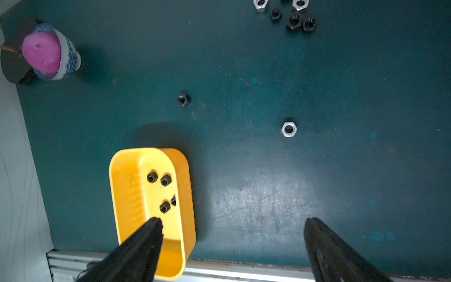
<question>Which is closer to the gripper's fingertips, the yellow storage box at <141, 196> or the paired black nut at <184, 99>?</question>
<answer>paired black nut</answer>
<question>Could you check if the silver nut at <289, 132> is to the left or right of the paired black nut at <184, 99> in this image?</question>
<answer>right</answer>
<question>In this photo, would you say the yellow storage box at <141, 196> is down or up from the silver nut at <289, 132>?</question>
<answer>down</answer>
